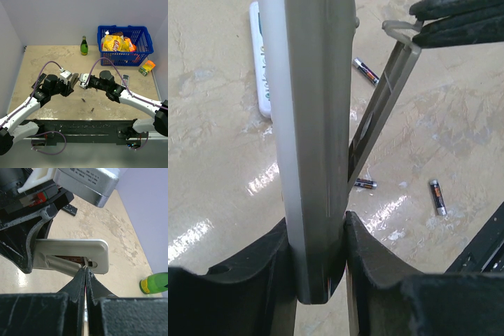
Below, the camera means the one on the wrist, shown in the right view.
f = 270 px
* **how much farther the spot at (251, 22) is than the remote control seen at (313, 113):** 22 cm
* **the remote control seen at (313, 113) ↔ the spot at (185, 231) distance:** 25 cm
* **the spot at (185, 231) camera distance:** 26 cm
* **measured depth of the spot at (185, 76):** 29 cm
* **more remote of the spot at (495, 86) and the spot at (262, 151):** the spot at (495, 86)
